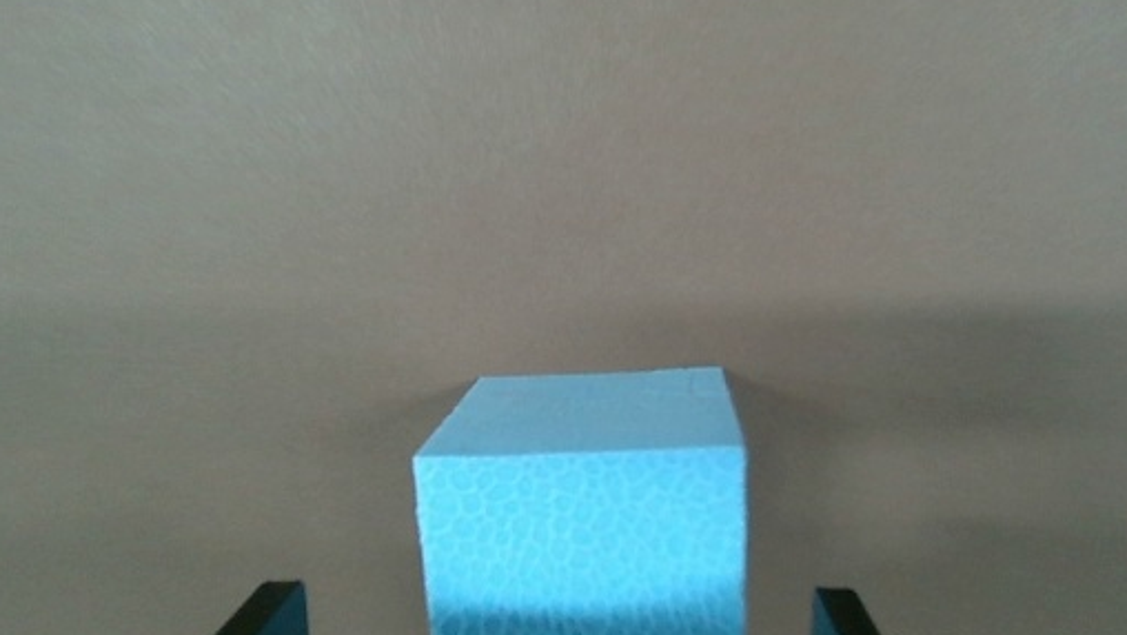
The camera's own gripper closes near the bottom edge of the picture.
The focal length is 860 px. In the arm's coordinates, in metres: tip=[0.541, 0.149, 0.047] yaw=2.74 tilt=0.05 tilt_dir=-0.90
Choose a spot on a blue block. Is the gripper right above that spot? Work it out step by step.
Blue block: pixel (582, 500)
Where the gripper would land: (568, 606)
Gap right in the picture ≈ 0.005 m
Gap up in the picture ≈ 0.027 m
Picture right, in the arm's axes = (cos(yaw), sin(yaw)) = (cos(2.74), sin(2.74)) = (-0.920, 0.391)
Picture up, in the arm's axes = (-sin(yaw), cos(yaw)) = (-0.391, -0.920)
Move = gap right * picture right + gap up * picture up = 0.005 * (-0.920, 0.391) + 0.027 * (-0.391, -0.920) = (-0.015, -0.023) m
Goal = tip + move = (0.541, 0.149) + (-0.015, -0.023) = (0.526, 0.126) m
Distance to move = sqrt((-0.015)^2 + (-0.023)^2) = 0.027 m
Lined up (within 0.02 m)? 0.027 >= 0.02, so no
